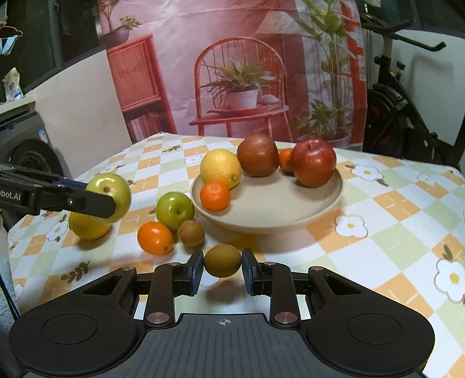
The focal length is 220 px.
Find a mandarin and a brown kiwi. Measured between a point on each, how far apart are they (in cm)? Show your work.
Mandarin: pixel (215, 196), depth ≈ 25.3 cm
Brown kiwi: pixel (222, 260), depth ≈ 13.9 cm
Offset in the image plane ≈ 4.6 cm
Depth offset = 25.3 − 13.9 = 11.4 cm
Total distance = √(offset in the image plane² + depth offset²) = √(4.6² + 11.4²) = 12.3 cm
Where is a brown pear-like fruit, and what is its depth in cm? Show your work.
Location: (258, 155)
Opposite edges: (250, 135), (266, 176)
Span in pixels = √((266 − 250)² + (176 − 135)²) = 44 px
Actual span ≈ 6.2 cm
Distance = focal length × actual span ÷ span in pixels = 220 × 6.2 ÷ 44 = 31.0 cm
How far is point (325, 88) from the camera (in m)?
0.87
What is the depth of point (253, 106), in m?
0.90
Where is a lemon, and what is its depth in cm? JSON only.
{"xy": [87, 228], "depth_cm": 24.0}
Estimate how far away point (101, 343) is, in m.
0.04
